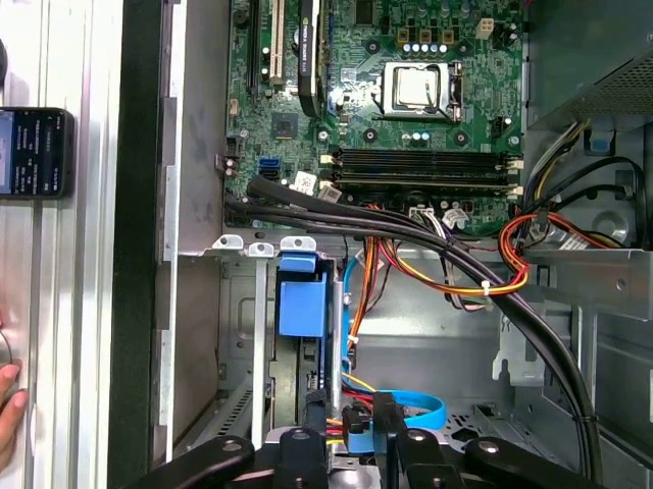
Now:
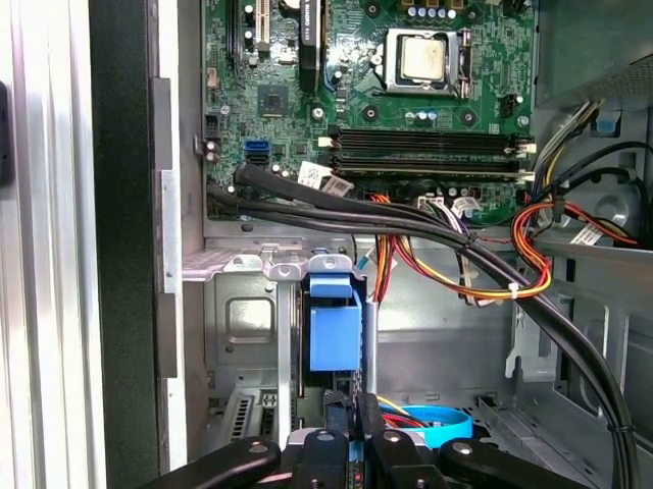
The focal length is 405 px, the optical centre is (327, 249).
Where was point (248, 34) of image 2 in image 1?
[264, 70]
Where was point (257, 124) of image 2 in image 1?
[270, 145]
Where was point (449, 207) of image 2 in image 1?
[439, 217]
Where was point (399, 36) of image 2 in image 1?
[395, 68]
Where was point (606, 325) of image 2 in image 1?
[580, 325]
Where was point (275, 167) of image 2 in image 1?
[284, 181]
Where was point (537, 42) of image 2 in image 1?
[527, 70]
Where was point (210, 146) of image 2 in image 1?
[229, 163]
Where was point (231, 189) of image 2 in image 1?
[245, 200]
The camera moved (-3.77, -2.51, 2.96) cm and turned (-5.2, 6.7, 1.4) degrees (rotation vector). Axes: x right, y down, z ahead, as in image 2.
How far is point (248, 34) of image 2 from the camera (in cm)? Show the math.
Match in image 1: (264, 70)
Lens distortion: small
With the camera's turn undone = (264, 70) rotated by (5.2, -6.7, -1.4) degrees = (205, 21)
Parallax in x = 205 − 248 = -43 px
Pixels from centre = 205 − 327 = -122 px
Depth = (focal length × move right − pixels from centre × move ahead) ÷ parallax = (405 × (-3.77) − (-122) × 2.96) ÷ (-43) = (-1526.85 − (-361.12)) ÷ (-43) = -1165.73 ÷ (-43) = 27.1 cm
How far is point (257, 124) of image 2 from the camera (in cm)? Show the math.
Match in image 1: (270, 145)
Lens distortion: small
With the camera's turn undone = (270, 145) rotated by (5.2, -6.7, -1.4) degrees = (215, 104)
Parallax in x = 215 − 257 = -42 px
Pixels from centre = 215 − 327 = -112 px
Depth = (focal length × move right − pixels from centre × move ahead) ÷ parallax = (405 × (-3.77) − (-112) × 2.96) ÷ (-42) = (-1526.85 − (-331.52)) ÷ (-42) = -1195.33 ÷ (-42) = 28.5 cm
